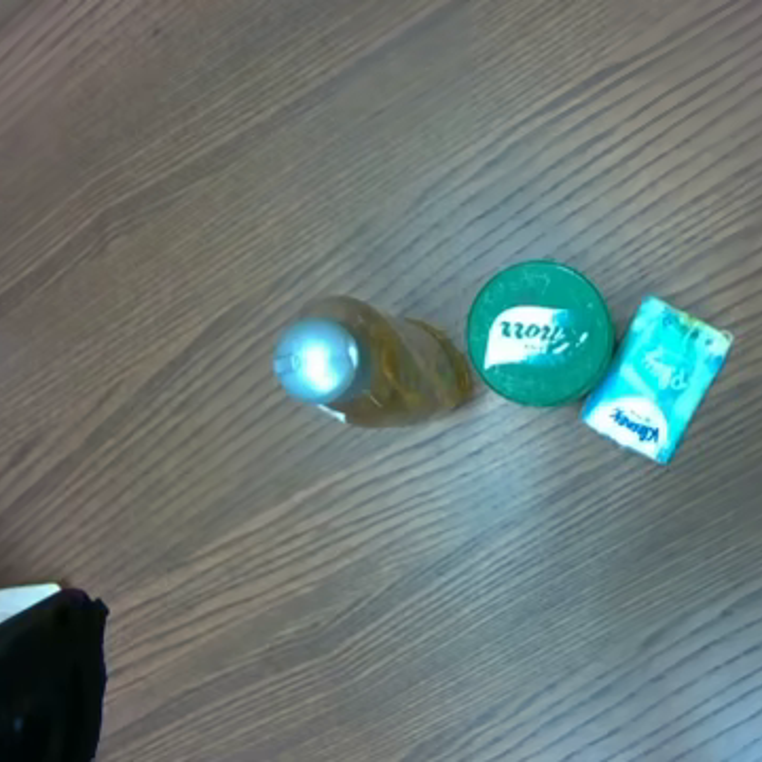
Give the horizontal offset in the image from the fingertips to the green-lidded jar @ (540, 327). 31 mm right
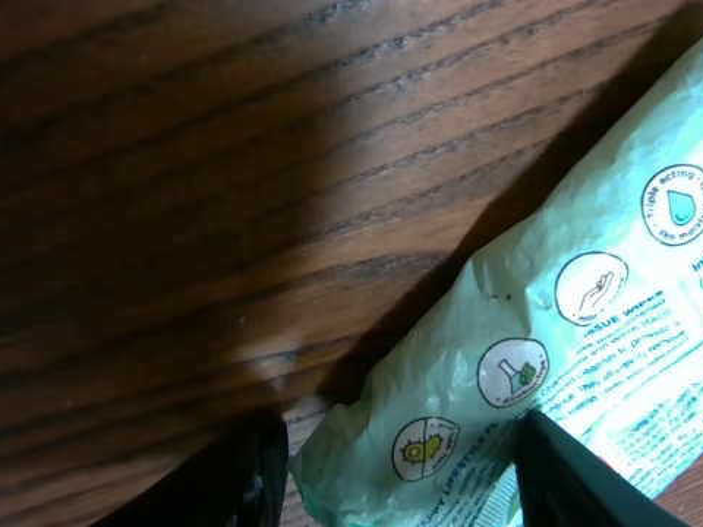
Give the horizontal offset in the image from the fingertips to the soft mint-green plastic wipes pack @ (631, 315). 44 mm right
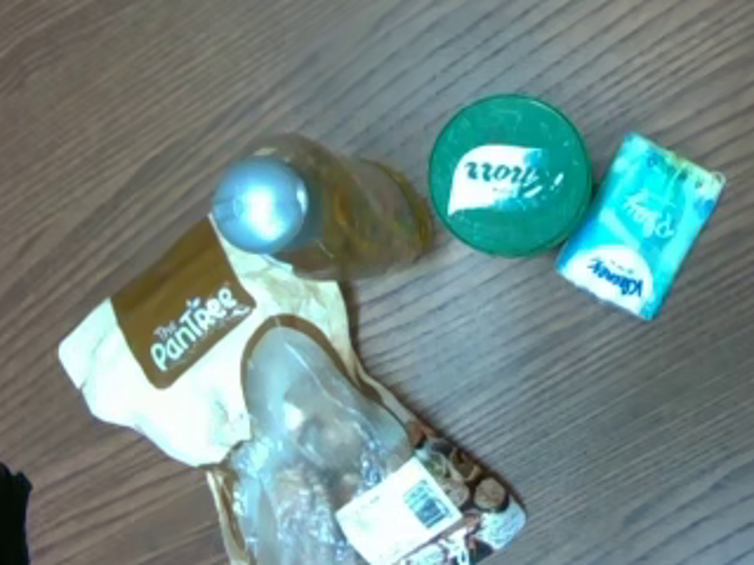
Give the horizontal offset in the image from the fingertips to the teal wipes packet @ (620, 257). 86 mm right
